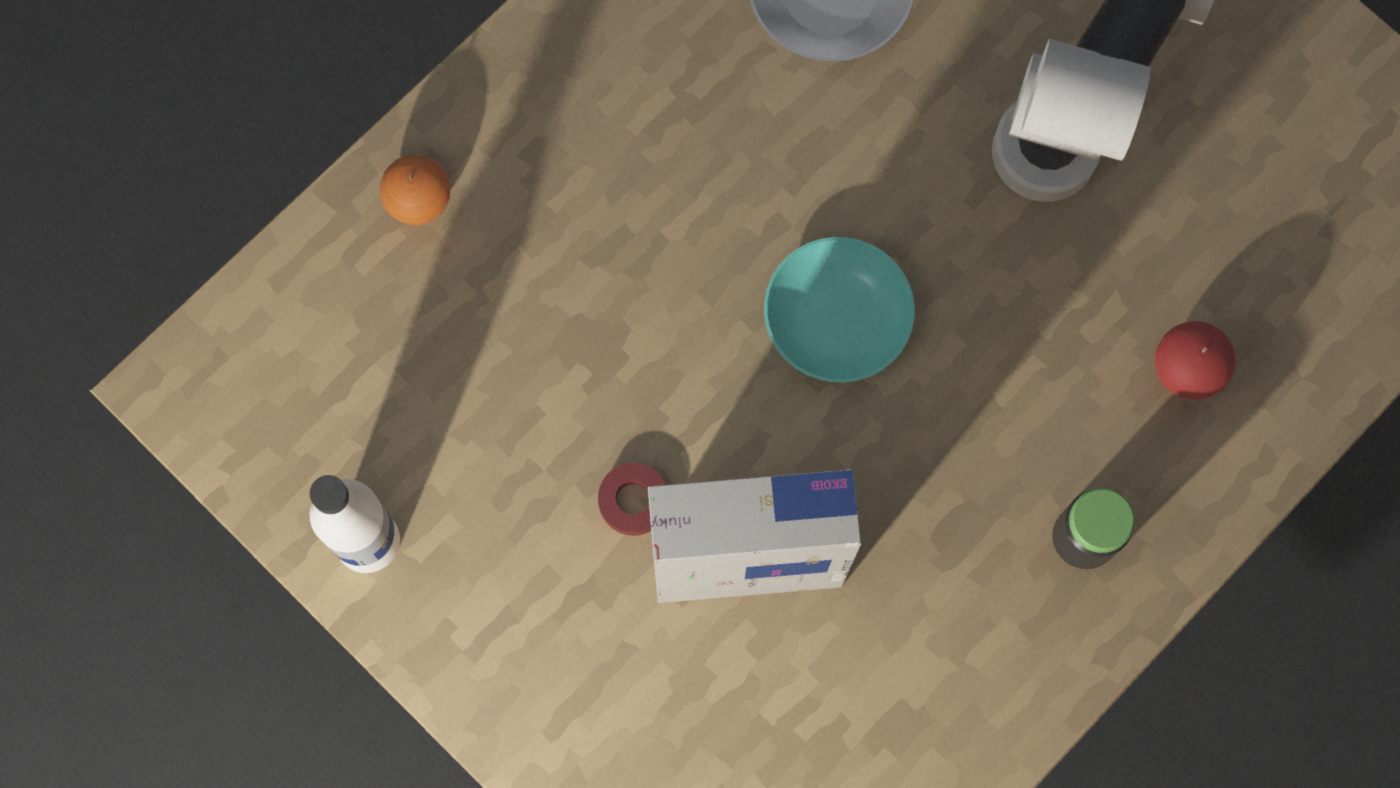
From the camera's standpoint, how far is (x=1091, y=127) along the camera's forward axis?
1.753m

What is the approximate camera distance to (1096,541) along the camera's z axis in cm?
195.4

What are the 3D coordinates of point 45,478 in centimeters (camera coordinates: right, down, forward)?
(-80.2, 10.3, 274.3)

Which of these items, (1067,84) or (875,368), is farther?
(875,368)

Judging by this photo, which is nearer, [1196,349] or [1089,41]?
[1089,41]

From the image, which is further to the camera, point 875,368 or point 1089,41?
point 875,368

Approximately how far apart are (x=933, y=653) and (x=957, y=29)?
605 mm

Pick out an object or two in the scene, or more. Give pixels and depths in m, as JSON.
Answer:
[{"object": "box", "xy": [753, 535], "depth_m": 1.807}, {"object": "bowl", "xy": [839, 309], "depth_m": 2.098}]

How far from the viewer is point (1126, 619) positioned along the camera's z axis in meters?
2.037

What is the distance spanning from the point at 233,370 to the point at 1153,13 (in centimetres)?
89.4

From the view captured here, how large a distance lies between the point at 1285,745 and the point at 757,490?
113.4 cm

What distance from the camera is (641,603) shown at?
203.8 centimetres

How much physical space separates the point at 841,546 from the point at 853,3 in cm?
61.6

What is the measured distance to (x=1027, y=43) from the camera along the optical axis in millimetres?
2165

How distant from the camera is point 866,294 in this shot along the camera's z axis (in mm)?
2102

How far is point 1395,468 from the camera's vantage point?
2756mm

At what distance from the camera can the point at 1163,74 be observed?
7.082 feet

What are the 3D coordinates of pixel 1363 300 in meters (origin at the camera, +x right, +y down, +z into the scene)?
(0.624, -0.088, 2.108)
